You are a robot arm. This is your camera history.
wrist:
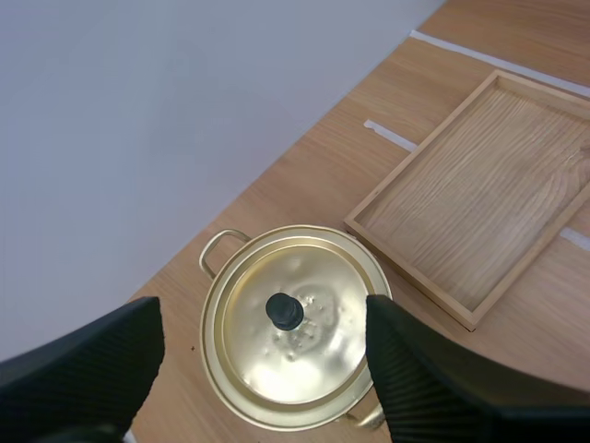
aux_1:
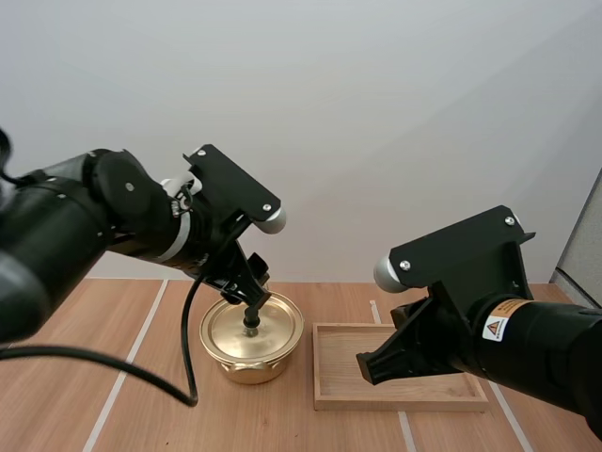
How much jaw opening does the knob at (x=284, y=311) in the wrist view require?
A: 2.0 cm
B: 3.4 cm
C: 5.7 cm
B
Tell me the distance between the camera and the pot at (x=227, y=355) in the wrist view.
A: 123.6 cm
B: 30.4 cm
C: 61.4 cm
B
